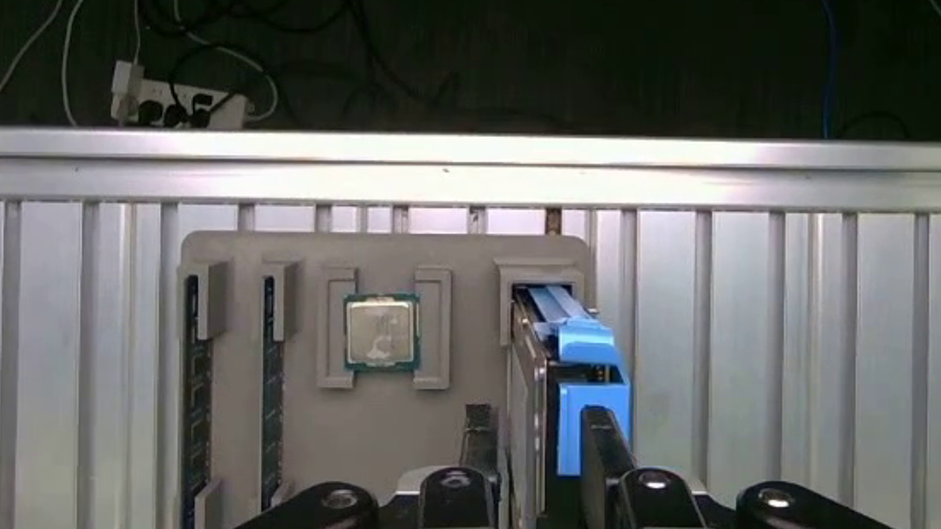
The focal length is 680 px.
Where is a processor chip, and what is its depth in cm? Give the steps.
Pixel: (379, 323)
Endpoints: (381, 296), (381, 369)
Apparent size = 369 − 296 = 73 px
Real size ≈ 3.6 cm
Depth = focal length × real size / apparent size = 680 × 3.6 / 73 = 33.5 cm
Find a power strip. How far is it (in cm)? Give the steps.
Pixel: (144, 101)
Endpoints: (111, 89), (243, 123)
Apparent size = √((243 − 111)² + (123 − 89)²) = 136 px
Real size ≈ 22.4 cm
Depth = focal length × real size / apparent size = 680 × 22.4 / 136 = 112.0 cm
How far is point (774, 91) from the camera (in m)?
1.208
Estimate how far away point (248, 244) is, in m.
0.342
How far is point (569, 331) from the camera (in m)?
0.200
